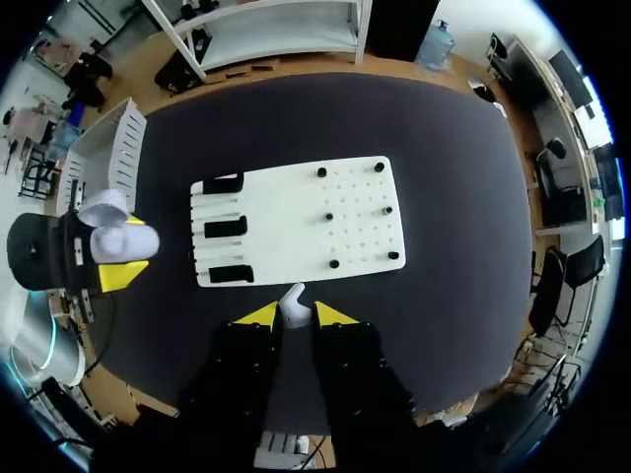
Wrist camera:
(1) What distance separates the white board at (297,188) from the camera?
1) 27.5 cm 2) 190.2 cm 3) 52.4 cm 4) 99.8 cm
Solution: 1)
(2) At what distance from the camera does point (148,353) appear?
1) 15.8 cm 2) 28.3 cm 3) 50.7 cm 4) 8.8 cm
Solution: 2)
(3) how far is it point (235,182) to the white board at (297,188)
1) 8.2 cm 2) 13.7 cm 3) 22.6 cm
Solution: 1)
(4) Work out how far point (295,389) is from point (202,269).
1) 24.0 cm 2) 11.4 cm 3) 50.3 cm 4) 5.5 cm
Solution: 1)
